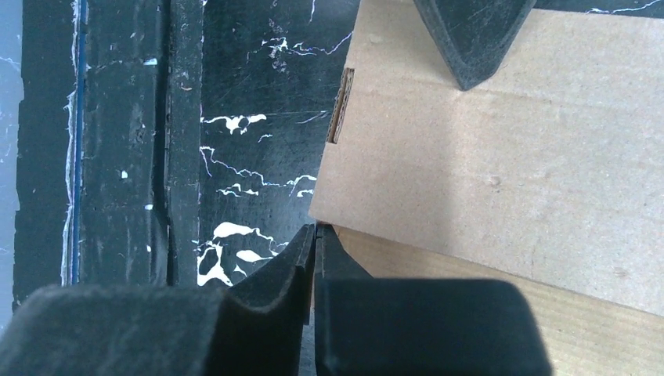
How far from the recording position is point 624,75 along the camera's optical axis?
104mm

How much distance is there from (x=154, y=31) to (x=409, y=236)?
21.8cm

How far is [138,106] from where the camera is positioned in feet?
0.74

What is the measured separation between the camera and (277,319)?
0.07 m

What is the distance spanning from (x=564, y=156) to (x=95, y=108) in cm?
27.6

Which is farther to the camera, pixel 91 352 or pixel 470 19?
pixel 470 19

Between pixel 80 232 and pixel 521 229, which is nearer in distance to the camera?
pixel 521 229

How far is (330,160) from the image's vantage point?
0.13 m

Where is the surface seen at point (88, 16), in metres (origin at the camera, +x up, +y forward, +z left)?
(0.124, 0.238, 0.173)

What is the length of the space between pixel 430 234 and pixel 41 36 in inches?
12.01

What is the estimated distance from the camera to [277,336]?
66 mm

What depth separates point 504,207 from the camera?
0.371ft

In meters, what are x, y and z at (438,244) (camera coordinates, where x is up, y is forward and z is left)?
(-0.019, 0.119, -0.037)

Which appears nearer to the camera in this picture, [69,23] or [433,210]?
[433,210]

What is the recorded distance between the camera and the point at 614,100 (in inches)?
4.12

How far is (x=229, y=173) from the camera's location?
0.664ft

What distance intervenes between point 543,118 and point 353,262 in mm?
78
